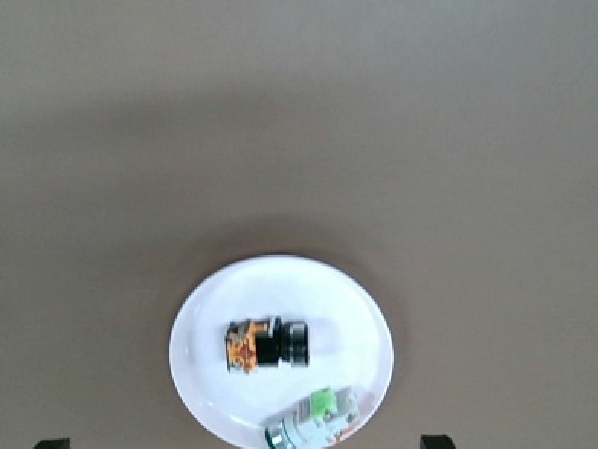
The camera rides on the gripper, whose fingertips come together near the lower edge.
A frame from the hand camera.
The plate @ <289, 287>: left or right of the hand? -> Right.
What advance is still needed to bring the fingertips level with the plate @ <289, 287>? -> 0.315 meters.
